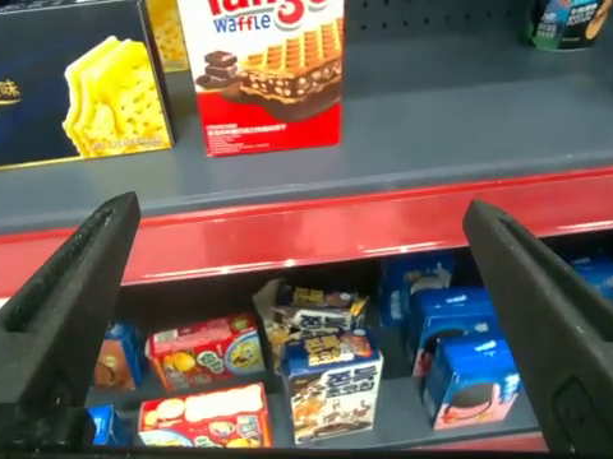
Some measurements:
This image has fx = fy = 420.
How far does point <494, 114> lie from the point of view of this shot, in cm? approximately 34.3 centimetres
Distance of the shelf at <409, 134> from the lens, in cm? approximately 31.9 centimetres
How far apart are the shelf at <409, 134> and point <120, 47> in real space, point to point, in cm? approximately 20.7 centimetres
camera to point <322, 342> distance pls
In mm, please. approximately 473 millimetres
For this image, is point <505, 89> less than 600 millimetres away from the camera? yes
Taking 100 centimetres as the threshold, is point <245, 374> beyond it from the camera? no
